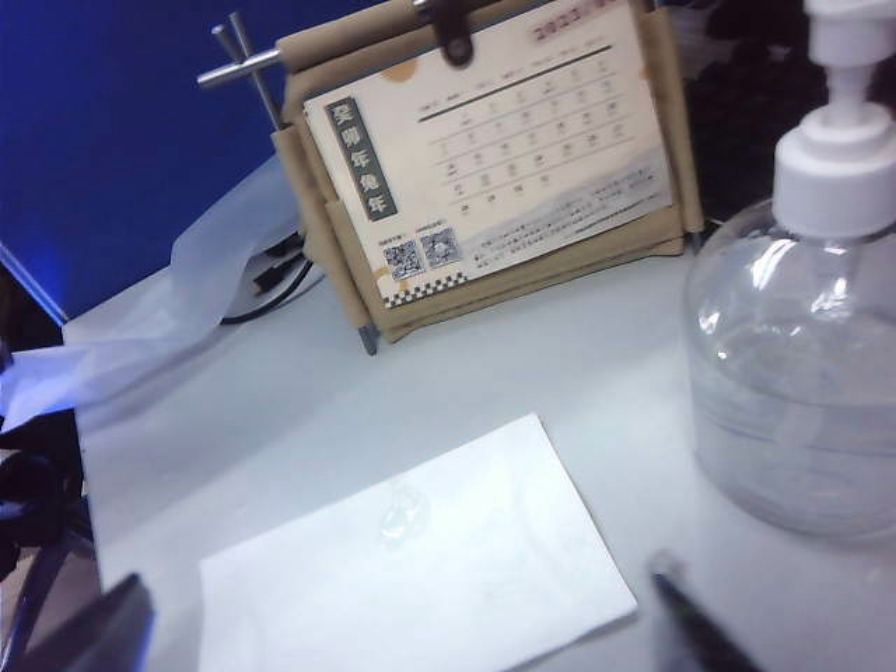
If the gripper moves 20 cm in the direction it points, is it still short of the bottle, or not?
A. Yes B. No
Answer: B
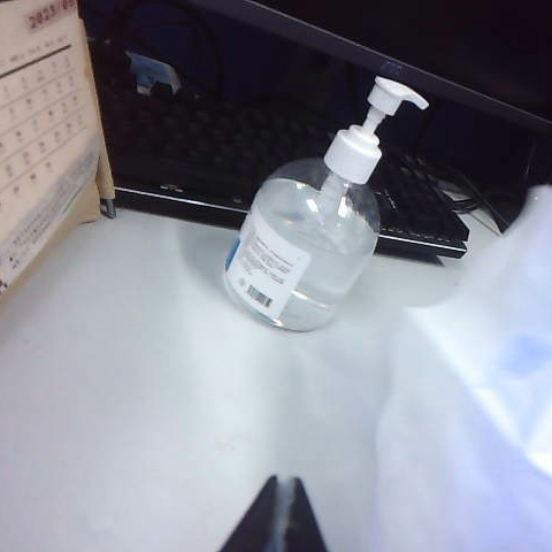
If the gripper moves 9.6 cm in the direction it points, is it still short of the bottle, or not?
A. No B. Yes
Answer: B
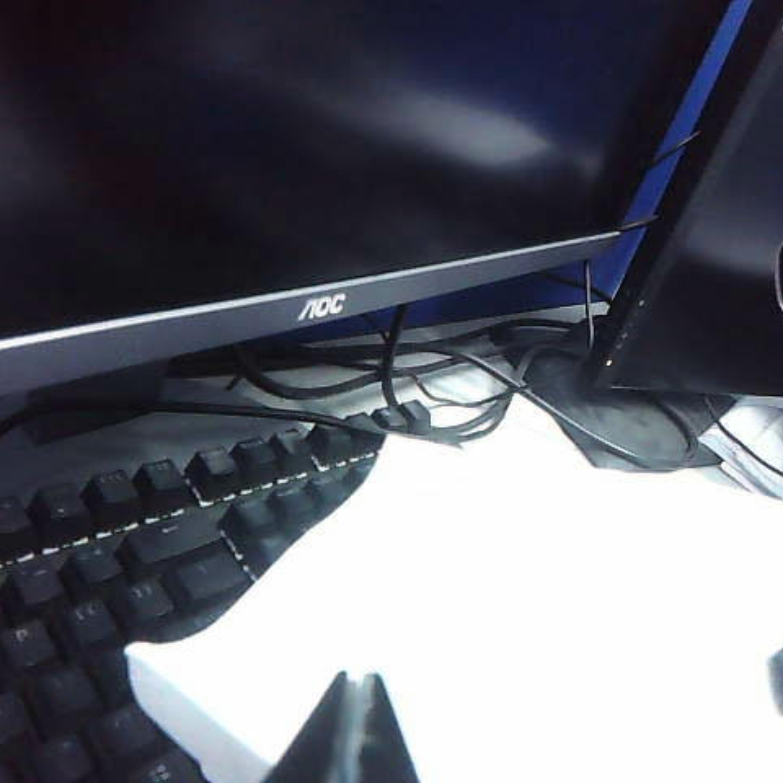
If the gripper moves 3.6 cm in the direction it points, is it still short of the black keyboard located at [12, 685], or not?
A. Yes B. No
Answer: A
